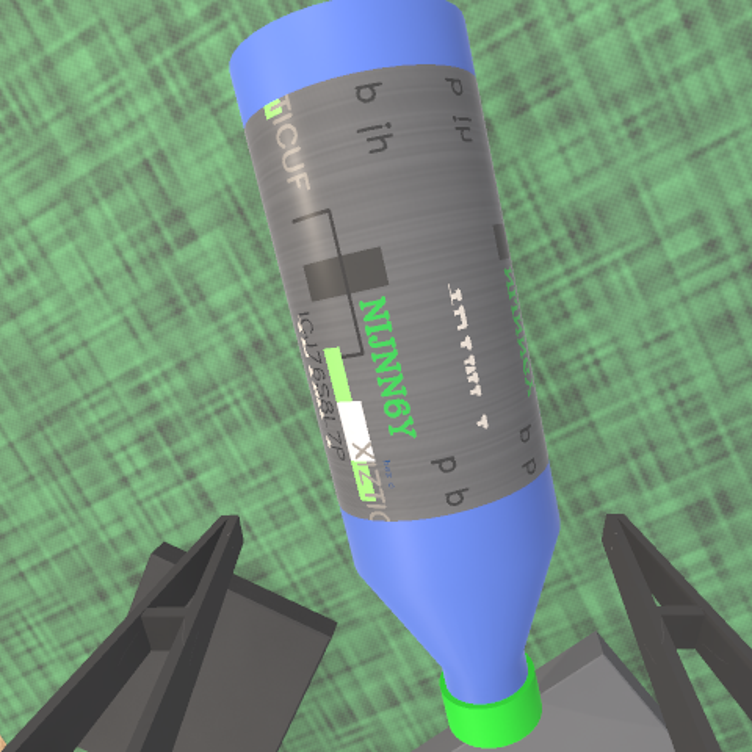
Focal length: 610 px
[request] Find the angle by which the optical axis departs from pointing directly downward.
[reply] 14°.
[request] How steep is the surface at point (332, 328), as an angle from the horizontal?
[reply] 28°.
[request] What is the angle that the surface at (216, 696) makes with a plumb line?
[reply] 90°.
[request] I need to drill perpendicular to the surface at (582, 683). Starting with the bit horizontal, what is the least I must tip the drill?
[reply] 90°.
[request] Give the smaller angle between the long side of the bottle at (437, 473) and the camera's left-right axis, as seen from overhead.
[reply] 77°.
